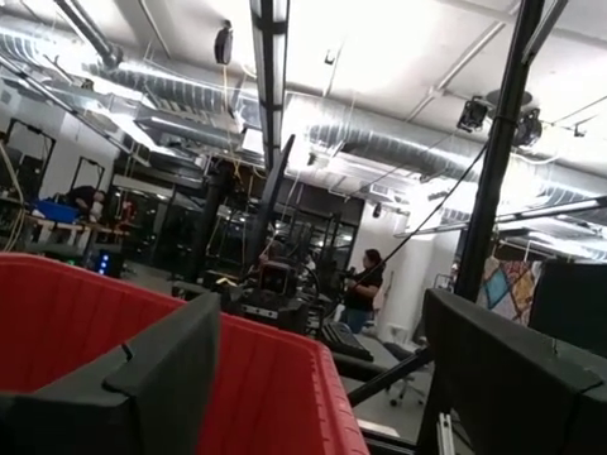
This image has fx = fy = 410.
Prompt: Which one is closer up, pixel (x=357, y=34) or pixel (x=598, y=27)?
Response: pixel (x=598, y=27)

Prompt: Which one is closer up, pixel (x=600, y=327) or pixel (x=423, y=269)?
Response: pixel (x=600, y=327)

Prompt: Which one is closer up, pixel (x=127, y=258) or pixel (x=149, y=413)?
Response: pixel (x=149, y=413)

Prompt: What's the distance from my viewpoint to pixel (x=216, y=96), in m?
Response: 5.00

